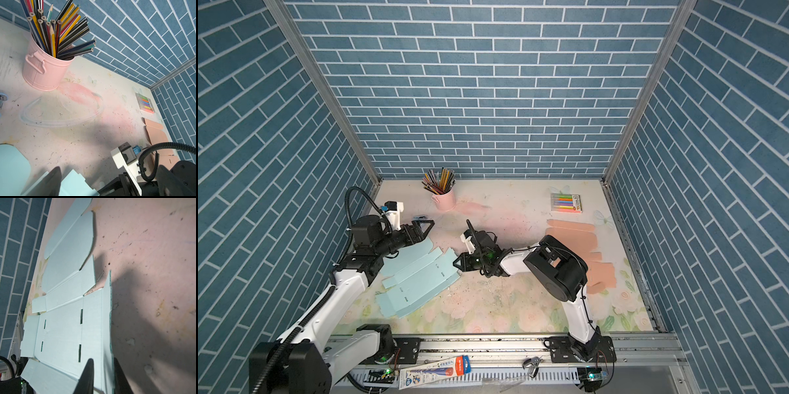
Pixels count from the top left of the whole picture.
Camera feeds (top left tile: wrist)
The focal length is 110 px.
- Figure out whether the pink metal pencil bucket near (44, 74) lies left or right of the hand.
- left
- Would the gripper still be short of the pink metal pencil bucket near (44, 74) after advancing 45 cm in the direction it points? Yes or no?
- no
